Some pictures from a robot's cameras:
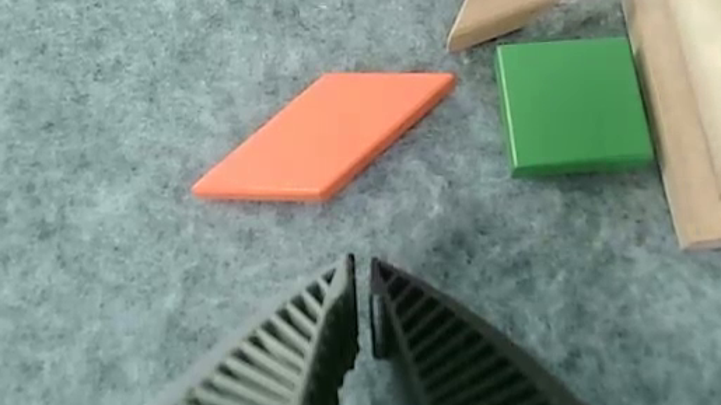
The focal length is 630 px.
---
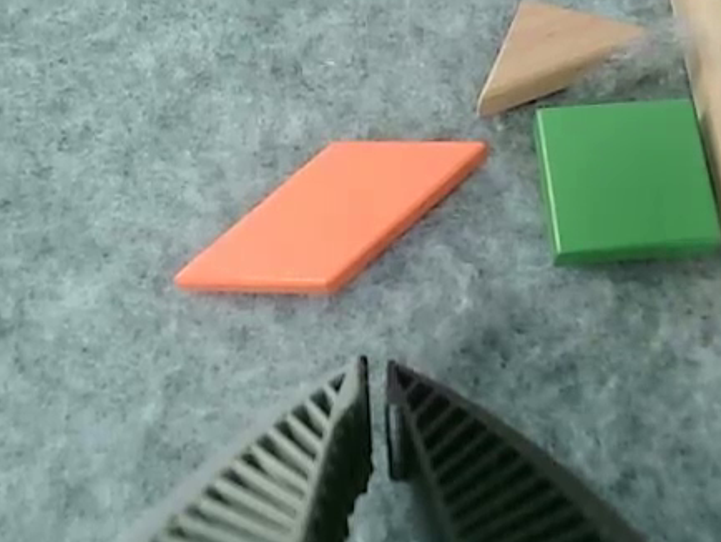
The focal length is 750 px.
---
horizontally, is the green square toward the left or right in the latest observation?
Right
